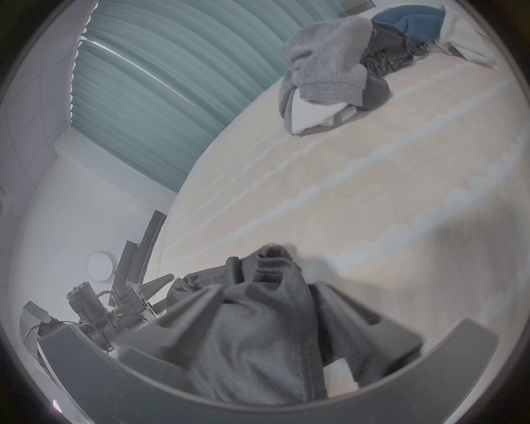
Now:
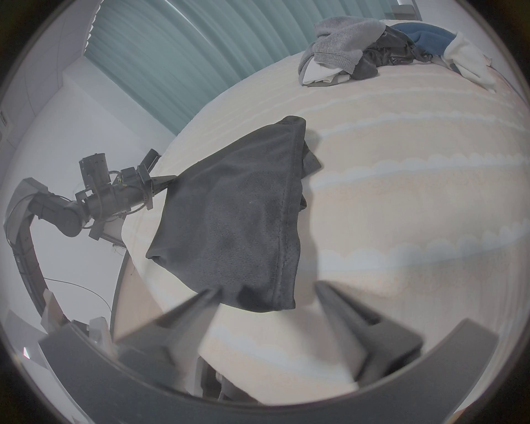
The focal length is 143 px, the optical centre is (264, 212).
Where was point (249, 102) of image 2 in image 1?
[234, 165]
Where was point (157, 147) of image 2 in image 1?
[161, 208]
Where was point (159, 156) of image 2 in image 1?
[164, 216]
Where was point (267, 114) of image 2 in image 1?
[258, 192]
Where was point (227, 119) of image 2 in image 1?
[215, 190]
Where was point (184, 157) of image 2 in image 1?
[181, 239]
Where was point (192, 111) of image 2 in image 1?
[186, 167]
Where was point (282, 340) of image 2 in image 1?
out of view
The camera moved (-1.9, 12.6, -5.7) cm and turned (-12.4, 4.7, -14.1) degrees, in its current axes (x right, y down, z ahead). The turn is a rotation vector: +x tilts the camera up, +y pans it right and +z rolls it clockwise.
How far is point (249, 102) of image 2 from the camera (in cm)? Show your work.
In image 1: (234, 165)
Lens distortion: too large to triangulate
Estimated depth ≈ 39.0 cm
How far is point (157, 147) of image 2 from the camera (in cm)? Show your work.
In image 1: (161, 208)
Lens distortion: too large to triangulate
Estimated depth ≈ 192.5 cm
